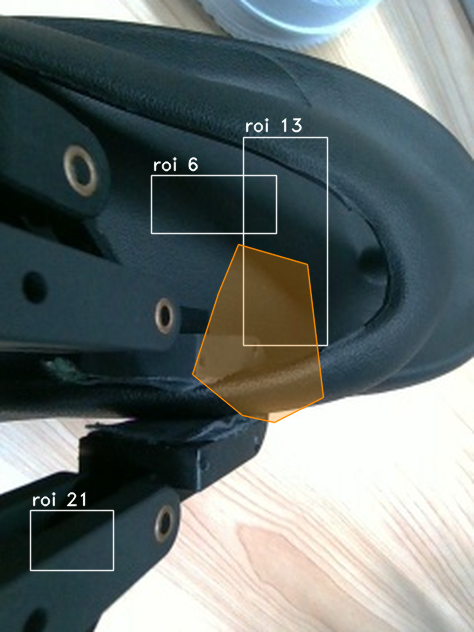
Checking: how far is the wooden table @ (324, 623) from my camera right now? Around 21.1 centimetres
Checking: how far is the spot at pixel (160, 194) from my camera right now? Around 12.8 centimetres
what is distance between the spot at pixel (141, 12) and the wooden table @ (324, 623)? Around 28.0 centimetres
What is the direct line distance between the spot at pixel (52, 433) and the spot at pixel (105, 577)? Around 11.0 centimetres
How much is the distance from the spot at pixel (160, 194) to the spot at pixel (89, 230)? Around 6.7 centimetres
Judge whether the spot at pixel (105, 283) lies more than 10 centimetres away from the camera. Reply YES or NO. NO
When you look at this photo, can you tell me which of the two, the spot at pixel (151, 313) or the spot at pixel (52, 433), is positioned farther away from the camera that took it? The spot at pixel (52, 433)
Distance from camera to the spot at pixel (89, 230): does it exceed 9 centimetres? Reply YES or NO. NO
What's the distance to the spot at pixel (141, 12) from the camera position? Around 15.2 centimetres
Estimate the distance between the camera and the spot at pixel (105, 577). Around 5.6 centimetres
